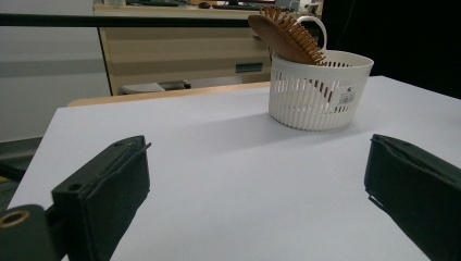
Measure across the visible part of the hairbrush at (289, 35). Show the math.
Physical size ≈ 4.7 cm
Edge pixels: (274, 51), (301, 25)
Size in the image = √((301 - 274)² + (51 - 25)²) = 37 px
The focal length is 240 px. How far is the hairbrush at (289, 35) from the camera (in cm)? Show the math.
Distance from the camera = focal length · physical size / size in the image = 240 · 4.7 / 37 = 30.5 cm
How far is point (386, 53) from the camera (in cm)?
142.6
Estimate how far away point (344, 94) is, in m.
0.337
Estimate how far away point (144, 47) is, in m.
1.348
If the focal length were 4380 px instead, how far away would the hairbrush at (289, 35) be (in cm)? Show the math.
Distance from the camera = focal length · physical size / size in the image = 4380 · 4.7 / 37 = 556.4 cm
